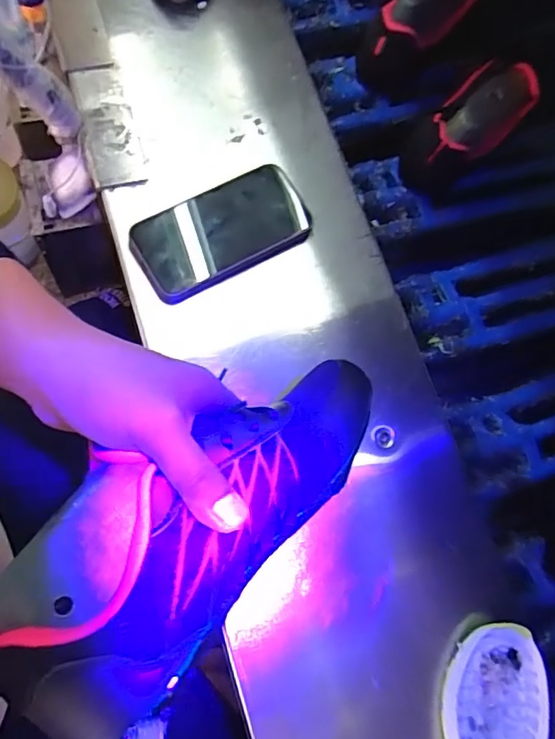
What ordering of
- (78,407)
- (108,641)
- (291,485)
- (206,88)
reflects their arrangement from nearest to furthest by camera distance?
(108,641) < (78,407) < (291,485) < (206,88)

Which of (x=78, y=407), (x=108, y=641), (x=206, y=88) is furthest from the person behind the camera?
(x=206, y=88)

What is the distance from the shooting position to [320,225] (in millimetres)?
528

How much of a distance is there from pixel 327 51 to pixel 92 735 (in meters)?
0.690

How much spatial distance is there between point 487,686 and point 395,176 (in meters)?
0.503

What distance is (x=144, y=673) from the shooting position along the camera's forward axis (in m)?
0.219

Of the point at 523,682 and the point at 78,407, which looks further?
the point at 523,682

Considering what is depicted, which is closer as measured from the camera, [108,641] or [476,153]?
[108,641]

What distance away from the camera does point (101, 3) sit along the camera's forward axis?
1.811 ft

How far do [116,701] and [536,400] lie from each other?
48.7 cm

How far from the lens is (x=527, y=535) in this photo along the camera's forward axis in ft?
1.717

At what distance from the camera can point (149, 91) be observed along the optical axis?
0.532 metres

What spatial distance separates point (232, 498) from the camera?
0.249 meters

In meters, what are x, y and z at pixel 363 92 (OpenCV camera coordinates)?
(0.097, -0.315, 0.613)

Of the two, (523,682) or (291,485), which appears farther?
(523,682)

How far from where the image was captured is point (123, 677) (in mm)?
216

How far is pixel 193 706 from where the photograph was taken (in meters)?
0.558

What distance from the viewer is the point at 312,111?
57.4 cm

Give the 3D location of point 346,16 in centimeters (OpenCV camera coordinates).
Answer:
(8.5, -43.8, 67.1)

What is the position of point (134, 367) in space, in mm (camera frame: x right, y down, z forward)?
(-70, -1, 254)

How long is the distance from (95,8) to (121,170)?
0.645 ft

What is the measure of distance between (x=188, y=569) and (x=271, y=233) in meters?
0.333

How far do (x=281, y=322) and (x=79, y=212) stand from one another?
0.777 ft
